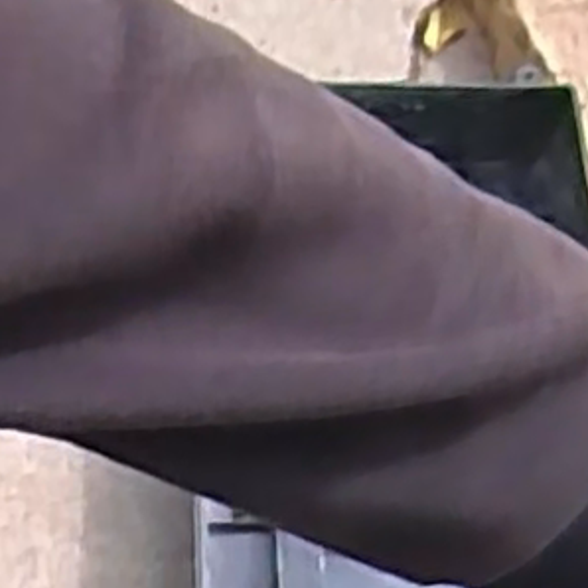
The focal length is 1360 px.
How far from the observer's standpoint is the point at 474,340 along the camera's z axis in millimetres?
236

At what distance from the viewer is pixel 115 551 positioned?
0.60 meters

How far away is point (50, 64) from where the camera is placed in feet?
0.70

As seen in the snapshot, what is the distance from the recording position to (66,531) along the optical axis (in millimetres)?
604

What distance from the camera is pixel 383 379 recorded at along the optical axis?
226mm

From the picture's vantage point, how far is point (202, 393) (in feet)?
0.71

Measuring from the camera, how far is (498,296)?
0.25 metres

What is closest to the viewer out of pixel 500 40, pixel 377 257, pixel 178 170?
pixel 178 170

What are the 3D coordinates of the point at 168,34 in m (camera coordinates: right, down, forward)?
(-0.020, -0.042, 0.221)

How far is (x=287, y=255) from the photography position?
0.23m

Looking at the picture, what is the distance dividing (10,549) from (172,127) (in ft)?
1.36

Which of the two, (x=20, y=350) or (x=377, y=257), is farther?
(x=377, y=257)

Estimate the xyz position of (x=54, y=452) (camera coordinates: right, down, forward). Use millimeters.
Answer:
(-111, 73, 628)

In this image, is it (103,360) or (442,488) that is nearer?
(103,360)

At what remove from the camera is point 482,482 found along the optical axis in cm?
24.2

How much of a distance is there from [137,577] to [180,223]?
406 mm

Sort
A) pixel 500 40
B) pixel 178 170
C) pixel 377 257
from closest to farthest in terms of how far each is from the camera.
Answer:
pixel 178 170 → pixel 377 257 → pixel 500 40

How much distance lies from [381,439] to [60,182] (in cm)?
7.2

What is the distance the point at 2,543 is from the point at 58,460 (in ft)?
0.16

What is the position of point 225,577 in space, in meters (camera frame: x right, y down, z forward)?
(-0.029, 0.121, 0.578)

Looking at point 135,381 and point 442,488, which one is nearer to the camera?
point 135,381

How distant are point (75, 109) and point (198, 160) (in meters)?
0.02

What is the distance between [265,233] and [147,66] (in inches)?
1.27
